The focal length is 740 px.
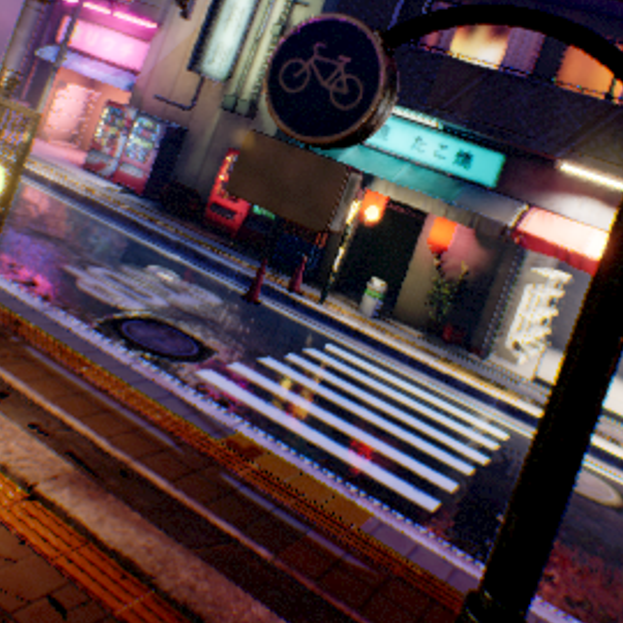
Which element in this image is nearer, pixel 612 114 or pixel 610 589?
pixel 610 589

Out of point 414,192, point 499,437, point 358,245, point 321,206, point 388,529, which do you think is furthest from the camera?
point 358,245

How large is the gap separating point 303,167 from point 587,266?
11.4 m

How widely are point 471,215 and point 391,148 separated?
98.9 inches

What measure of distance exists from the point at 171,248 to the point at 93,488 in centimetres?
1076

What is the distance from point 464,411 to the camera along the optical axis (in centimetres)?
1208

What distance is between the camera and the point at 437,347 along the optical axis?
48.9ft

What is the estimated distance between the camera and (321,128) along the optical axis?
9.52 ft

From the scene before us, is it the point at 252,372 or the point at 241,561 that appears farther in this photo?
the point at 252,372

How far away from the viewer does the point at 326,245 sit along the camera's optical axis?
16.8 meters

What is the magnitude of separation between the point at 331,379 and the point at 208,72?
33.9 feet

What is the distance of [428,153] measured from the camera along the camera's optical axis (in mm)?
15009

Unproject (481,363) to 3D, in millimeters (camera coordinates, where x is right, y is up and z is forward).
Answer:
(3292, -847, 14846)

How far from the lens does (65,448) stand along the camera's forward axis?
5.70 m

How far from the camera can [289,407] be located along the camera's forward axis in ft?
30.8

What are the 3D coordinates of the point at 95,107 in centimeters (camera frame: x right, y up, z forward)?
(-737, 704, 2438)

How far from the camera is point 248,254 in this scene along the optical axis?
1708cm

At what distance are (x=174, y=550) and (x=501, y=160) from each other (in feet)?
37.4

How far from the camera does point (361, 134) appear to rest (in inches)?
114

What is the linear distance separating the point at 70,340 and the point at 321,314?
6.67 meters

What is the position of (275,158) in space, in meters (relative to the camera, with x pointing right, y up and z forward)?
(-0.15, 0.65, 3.00)

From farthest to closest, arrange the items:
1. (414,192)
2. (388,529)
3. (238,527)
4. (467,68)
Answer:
(414,192), (467,68), (388,529), (238,527)

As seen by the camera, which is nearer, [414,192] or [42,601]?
[42,601]
